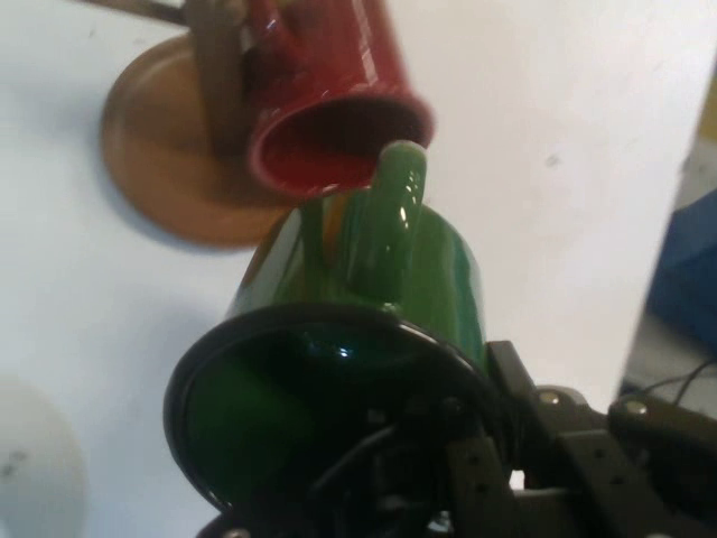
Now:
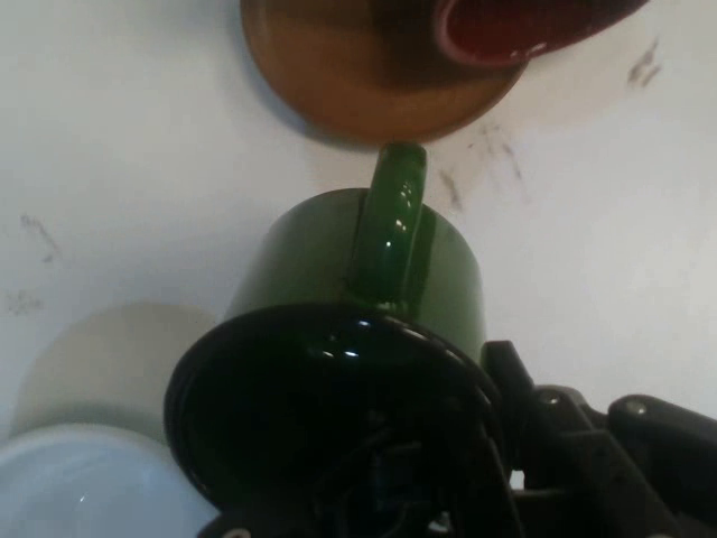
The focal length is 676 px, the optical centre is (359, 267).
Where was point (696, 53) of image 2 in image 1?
[471, 200]
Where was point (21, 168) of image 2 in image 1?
out of view
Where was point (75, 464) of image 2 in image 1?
out of view
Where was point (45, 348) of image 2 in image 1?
out of view
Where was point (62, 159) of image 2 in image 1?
out of view
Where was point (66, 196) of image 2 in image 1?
out of view
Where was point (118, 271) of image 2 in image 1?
out of view
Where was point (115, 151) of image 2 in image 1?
out of view
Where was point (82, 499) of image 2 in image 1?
out of view
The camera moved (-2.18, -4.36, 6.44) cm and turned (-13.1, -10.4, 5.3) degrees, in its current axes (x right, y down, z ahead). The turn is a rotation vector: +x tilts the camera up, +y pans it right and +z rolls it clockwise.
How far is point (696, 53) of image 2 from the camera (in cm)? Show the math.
Match in image 1: (471, 200)
Lens distortion: small
With the camera's turn undone = (471, 200) rotated by (13.1, 10.4, -5.3) degrees = (598, 12)
Disparity in x = 598 − 696 = -98 px
Pixels from centre = 598 − 359 = 239 px
Depth = (focal length × move right − pixels from centre × move ahead) ÷ disparity = (676 × (-2.18) − 239 × 6.44) ÷ (-98) = (-1473.68 − 1539.16) ÷ (-98) = -3012.84 ÷ (-98) = 30.7 cm
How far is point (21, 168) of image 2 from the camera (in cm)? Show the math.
Match in image 1: out of view, so can't triangulate
Depth ≈ 34.0 cm
